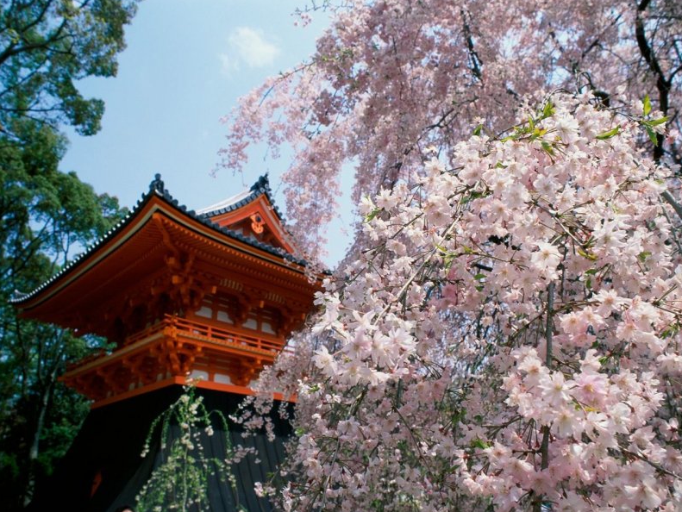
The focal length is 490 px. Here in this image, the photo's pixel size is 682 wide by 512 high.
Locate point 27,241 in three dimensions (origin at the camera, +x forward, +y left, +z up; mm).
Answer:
(14463, 9306, 423)

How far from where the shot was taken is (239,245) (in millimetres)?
7098

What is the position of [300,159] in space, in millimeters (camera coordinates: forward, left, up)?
(6892, 573, 1361)

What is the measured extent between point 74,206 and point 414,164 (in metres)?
12.9

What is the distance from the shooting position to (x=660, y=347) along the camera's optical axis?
1.55m

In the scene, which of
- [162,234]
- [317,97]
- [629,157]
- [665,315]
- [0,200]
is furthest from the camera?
[0,200]

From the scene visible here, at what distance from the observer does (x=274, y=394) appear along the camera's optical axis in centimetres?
766

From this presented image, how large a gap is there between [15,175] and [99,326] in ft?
20.8

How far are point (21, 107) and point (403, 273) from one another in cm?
1518

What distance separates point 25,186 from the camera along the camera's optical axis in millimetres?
13720

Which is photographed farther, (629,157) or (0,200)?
(0,200)

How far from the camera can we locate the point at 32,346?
48.4 feet

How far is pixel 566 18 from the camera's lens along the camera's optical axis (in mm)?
4880

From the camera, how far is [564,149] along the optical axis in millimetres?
1915

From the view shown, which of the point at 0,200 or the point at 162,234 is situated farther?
the point at 0,200

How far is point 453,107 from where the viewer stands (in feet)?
15.4

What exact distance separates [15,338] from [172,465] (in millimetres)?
12199

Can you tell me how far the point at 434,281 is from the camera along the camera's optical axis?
2.08 m

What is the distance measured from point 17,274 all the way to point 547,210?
16127 millimetres

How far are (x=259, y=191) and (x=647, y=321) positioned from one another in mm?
8294

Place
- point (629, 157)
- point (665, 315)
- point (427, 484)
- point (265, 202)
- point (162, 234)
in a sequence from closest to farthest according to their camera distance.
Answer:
1. point (665, 315)
2. point (629, 157)
3. point (427, 484)
4. point (162, 234)
5. point (265, 202)

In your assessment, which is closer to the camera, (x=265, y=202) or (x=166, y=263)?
(x=166, y=263)

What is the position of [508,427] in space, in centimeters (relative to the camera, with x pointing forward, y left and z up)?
(195, -67, -69)
